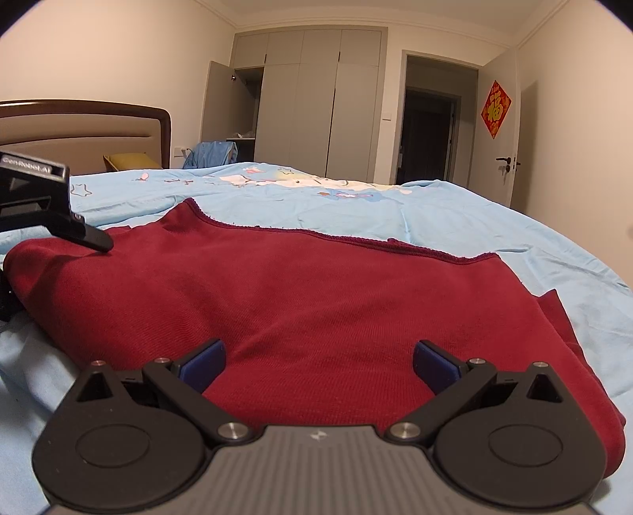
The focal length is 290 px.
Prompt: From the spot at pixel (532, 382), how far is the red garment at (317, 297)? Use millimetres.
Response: roughly 141 millimetres

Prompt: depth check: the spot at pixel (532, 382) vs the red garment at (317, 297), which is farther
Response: the red garment at (317, 297)

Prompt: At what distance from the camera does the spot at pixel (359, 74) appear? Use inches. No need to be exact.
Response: roughly 96 inches

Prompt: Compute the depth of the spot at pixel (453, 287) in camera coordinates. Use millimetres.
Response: roughly 212 millimetres

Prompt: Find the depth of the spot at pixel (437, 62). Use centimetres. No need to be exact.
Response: roughly 227 centimetres

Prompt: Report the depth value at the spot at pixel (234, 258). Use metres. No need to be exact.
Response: roughly 0.23 metres

